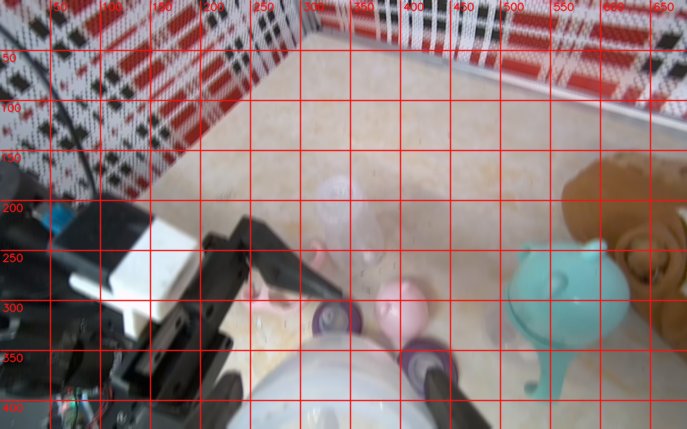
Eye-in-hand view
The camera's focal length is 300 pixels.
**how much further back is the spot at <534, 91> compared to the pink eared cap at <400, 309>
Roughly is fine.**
195 millimetres

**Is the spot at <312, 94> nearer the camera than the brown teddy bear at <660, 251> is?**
no

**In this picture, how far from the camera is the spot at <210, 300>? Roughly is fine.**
186 millimetres

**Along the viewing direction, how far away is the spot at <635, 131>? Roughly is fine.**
451 millimetres

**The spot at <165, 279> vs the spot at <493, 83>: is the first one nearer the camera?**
yes

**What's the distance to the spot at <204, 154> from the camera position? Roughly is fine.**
640 millimetres

